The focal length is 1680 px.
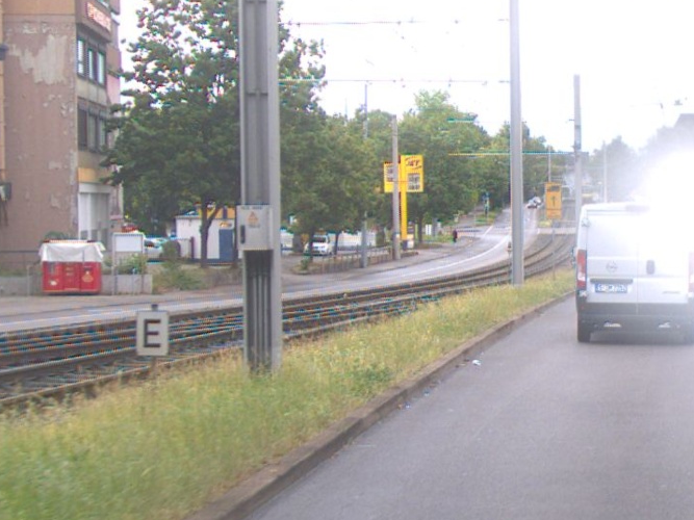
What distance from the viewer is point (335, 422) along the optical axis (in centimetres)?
1382

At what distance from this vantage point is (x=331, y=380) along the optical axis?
15.3m

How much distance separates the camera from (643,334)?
27.0 meters

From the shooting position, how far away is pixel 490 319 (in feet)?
101

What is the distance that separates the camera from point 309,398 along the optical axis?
14.7 metres

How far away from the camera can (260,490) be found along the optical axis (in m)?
10.0

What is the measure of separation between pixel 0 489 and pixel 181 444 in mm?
2252

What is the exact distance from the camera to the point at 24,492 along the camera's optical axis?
27.7 feet

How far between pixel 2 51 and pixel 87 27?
3.95m

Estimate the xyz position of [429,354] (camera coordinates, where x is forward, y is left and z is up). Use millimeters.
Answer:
(21782, -1055, -1151)

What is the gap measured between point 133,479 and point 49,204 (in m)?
69.9

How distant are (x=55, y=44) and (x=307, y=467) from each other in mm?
68372

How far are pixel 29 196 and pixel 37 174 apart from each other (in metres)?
0.96

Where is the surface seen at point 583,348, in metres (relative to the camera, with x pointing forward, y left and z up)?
(26.40, -3.71, -1.34)

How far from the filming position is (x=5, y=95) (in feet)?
253

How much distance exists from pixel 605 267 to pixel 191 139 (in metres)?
55.2

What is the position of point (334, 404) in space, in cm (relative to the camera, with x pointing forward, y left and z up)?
(1468, 9, -118)

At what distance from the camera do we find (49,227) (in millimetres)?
77803
